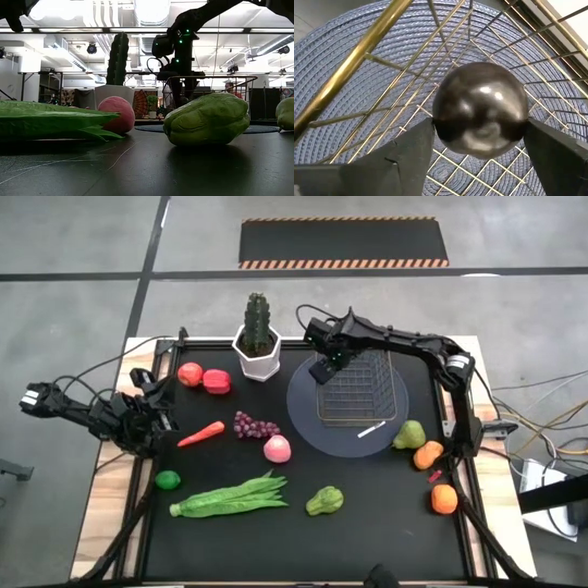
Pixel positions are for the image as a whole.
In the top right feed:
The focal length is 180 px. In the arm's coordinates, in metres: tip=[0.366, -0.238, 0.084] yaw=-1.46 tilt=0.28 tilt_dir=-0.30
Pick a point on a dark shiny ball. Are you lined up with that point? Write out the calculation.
Dark shiny ball: pixel (480, 110)
Spot straight below the gripper: (483, 126)
Gap right in the picture ≈ -0.007 m
Gap up in the picture ≈ 0.014 m
Picture right, in the arm's axes = (cos(yaw), sin(yaw)) = (cos(-1.46), sin(-1.46)) = (0.111, -0.994)
Picture up, in the arm's axes = (-sin(yaw), cos(yaw)) = (0.994, 0.111)
Move = gap right × picture right + gap up × picture up = -0.007 × (0.111, -0.994) + 0.014 × (0.994, 0.111) = (0.013, 0.009) m
New position = tip + move = (0.366, -0.238) + (0.013, 0.009) = (0.379, -0.229) m
Length of the move = √(0.013² + 0.009²) = 0.016 m
Lined up (within 0.02 m)? 0.016 < 0.02, so yes
